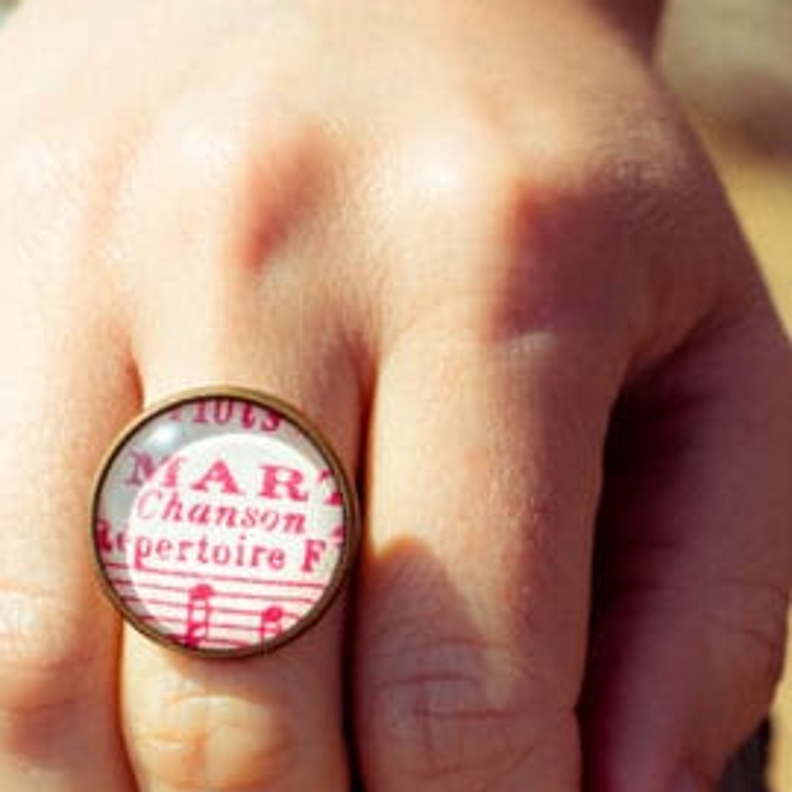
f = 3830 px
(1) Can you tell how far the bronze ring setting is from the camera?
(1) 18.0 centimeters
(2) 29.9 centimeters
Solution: (2)
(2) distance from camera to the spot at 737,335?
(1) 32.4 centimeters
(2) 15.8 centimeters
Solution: (1)
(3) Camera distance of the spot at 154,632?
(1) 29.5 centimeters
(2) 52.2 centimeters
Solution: (1)
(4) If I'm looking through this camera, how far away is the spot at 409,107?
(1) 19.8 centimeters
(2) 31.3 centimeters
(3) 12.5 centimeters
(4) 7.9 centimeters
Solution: (2)
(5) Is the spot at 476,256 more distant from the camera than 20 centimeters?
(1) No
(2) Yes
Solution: (2)
